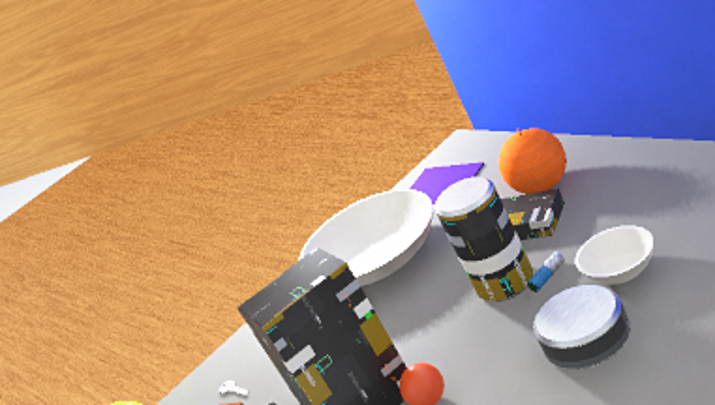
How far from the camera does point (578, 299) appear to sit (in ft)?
2.948

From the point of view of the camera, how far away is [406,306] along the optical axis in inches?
42.80

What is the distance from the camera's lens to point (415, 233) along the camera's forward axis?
1.199 m

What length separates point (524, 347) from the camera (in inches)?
36.72

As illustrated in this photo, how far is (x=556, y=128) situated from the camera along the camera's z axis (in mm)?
1320

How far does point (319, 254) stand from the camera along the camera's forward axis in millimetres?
921

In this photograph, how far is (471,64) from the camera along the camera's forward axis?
1.361m
